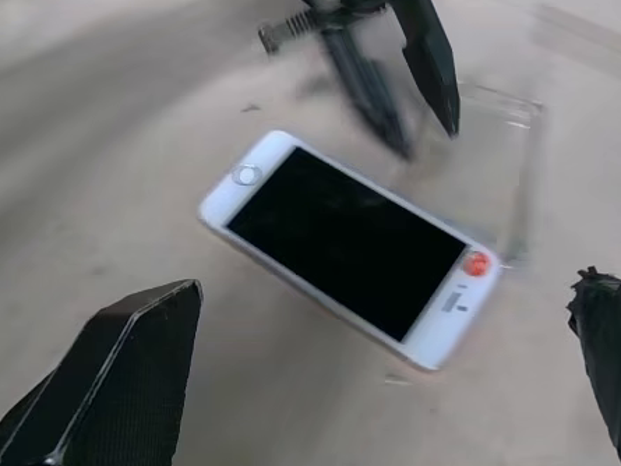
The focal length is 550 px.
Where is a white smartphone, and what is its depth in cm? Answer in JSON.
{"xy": [366, 253], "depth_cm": 23.3}
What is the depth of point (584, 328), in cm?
9.8
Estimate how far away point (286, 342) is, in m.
0.21
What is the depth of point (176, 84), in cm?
29.1
